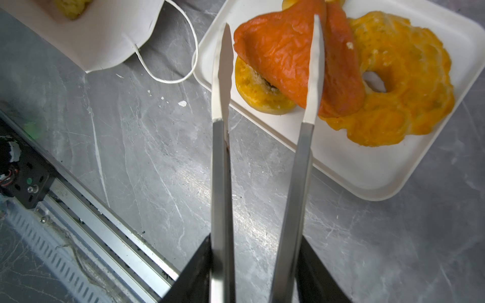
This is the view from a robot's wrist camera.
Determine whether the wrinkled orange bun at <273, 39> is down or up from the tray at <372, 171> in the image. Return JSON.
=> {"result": "up"}
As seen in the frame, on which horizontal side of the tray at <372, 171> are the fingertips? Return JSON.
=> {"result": "left"}
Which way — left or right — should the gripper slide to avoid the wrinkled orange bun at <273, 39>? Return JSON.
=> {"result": "left"}
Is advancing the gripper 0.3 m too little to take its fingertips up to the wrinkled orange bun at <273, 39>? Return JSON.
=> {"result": false}
